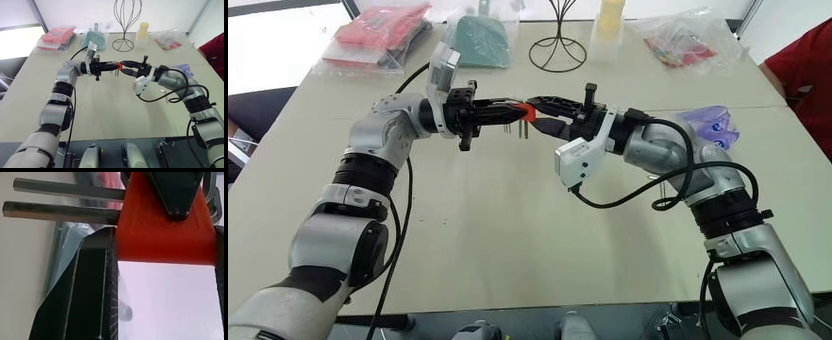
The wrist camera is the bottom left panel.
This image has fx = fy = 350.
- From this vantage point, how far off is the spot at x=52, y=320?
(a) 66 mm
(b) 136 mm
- a
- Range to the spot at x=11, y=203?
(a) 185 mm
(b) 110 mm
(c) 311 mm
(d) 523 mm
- b
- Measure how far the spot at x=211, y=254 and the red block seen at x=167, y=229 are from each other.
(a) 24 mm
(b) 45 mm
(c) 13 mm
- c
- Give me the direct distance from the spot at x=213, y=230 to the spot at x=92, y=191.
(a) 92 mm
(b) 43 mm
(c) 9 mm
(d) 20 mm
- b
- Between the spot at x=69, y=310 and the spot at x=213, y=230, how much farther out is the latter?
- 25 mm
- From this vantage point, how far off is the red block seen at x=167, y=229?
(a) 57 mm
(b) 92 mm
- b
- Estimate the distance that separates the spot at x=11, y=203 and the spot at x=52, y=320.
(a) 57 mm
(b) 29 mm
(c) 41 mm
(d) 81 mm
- a
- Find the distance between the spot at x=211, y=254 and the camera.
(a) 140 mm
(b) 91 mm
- b
